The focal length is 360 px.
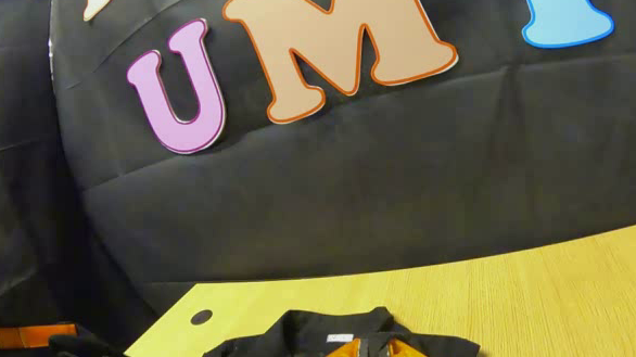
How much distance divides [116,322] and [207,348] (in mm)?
720

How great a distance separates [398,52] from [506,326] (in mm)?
505

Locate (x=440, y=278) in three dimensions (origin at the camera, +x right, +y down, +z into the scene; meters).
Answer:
(0.208, 0.191, 0.564)

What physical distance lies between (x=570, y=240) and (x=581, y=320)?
247mm

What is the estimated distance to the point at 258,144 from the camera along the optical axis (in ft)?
2.32

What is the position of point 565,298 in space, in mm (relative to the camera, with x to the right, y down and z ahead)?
(338, 180, 378)

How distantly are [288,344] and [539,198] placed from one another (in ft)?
1.65

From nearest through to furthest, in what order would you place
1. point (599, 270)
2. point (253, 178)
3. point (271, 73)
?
point (599, 270)
point (271, 73)
point (253, 178)

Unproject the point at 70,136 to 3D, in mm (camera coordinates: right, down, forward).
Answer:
(-788, -178, 925)

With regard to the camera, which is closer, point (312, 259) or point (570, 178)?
point (570, 178)

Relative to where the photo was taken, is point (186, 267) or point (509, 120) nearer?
point (509, 120)

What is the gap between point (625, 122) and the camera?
0.42m

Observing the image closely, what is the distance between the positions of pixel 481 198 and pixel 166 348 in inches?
27.48

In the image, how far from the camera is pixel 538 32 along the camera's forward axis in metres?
0.45

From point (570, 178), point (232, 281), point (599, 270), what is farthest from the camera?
point (232, 281)

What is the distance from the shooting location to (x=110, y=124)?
83.3 cm

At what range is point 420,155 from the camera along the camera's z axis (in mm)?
600

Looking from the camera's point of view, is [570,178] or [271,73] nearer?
[570,178]

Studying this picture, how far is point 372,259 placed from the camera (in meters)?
0.70

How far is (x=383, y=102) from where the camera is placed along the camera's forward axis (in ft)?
1.95

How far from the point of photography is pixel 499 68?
50.3 cm

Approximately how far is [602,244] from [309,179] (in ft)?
1.82

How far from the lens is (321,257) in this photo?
0.74 m
